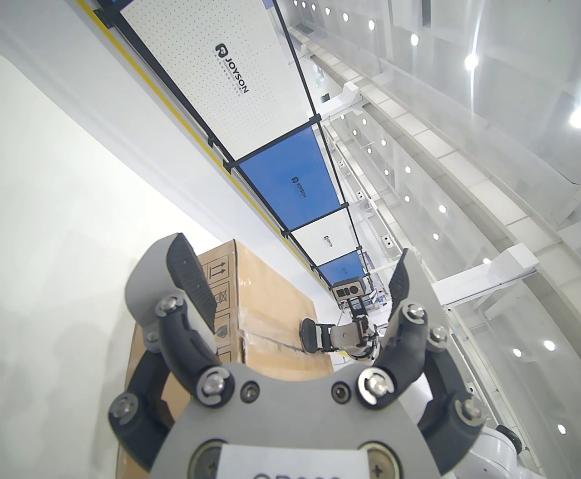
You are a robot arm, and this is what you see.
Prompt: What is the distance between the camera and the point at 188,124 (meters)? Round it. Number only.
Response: 1.98

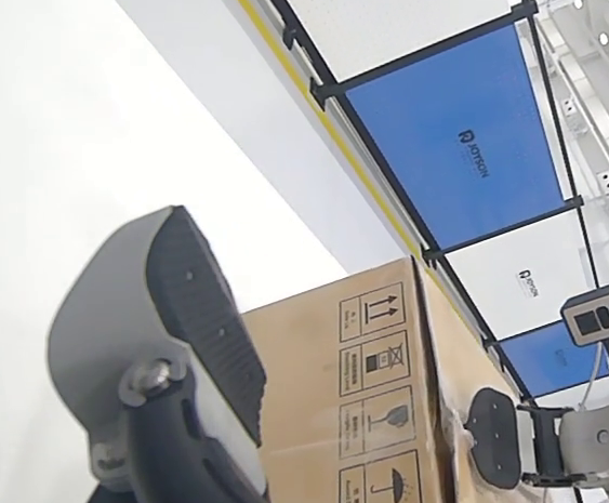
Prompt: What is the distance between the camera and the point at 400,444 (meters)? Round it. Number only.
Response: 0.30

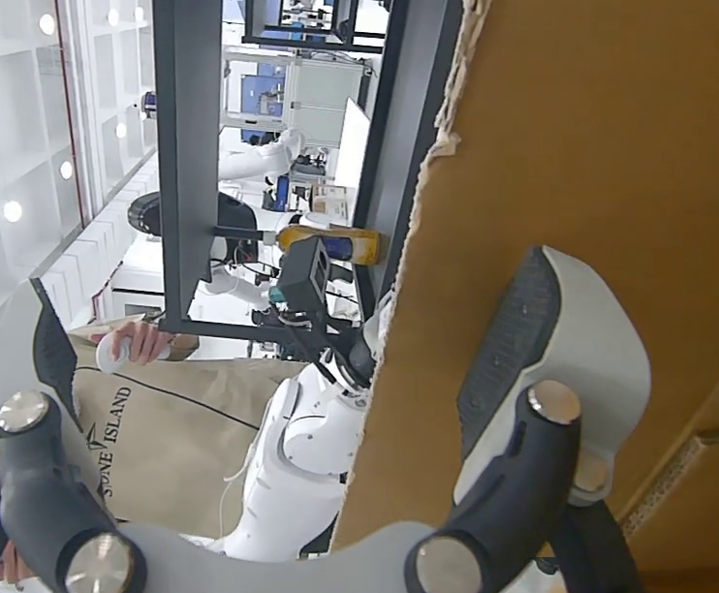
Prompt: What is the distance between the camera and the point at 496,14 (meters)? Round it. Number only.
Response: 0.10

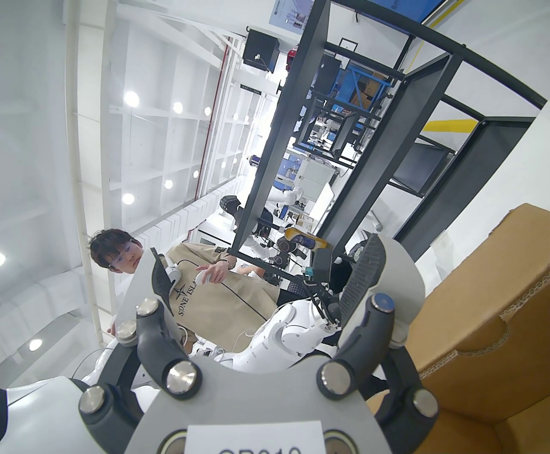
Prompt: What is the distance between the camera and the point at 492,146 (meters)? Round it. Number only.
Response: 0.66

